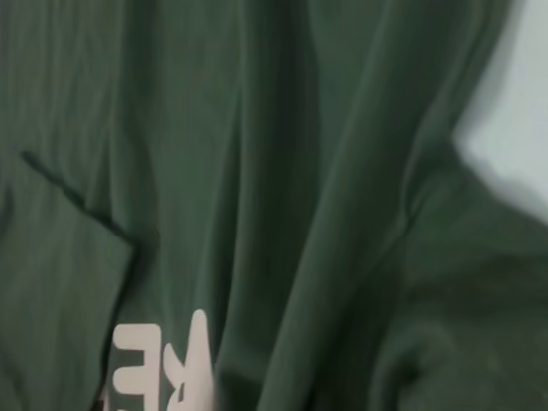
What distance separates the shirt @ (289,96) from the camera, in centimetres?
30.6
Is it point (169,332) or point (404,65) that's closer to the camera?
point (404,65)
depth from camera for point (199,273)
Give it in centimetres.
33.9
